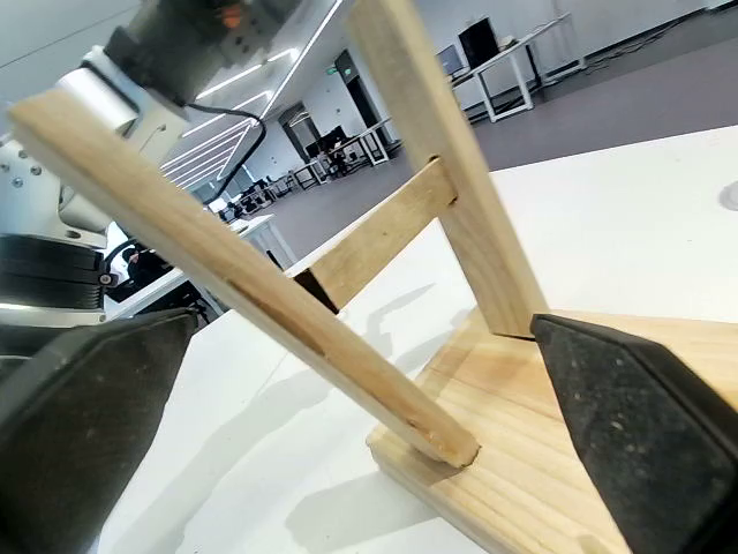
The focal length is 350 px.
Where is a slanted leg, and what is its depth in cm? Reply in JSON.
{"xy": [232, 290], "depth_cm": 11.2}
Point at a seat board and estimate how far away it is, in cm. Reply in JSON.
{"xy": [542, 463], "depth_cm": 14.9}
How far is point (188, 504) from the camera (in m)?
0.277
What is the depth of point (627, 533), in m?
0.063
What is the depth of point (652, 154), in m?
0.363
